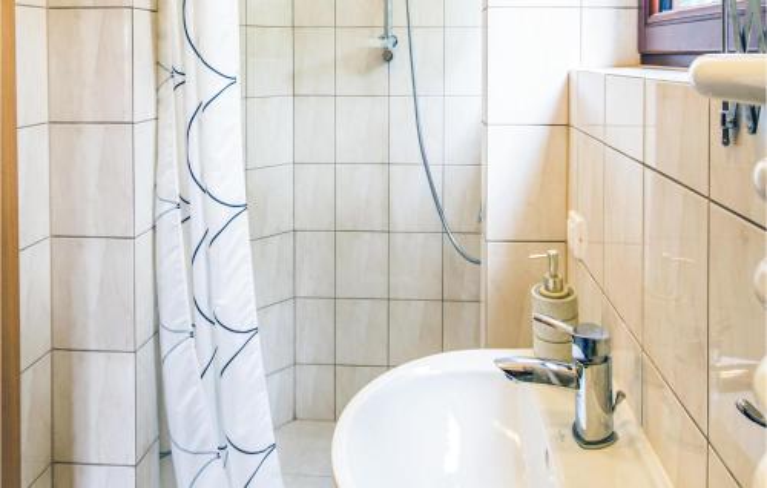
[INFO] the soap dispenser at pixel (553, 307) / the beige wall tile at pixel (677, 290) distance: 0.42 metres
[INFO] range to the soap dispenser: 1.70 metres
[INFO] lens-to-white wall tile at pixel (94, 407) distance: 2.03 metres
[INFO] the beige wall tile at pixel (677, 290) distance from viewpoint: 1.30 metres
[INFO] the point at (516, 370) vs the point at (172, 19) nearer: the point at (516, 370)
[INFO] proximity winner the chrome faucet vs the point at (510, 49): the chrome faucet
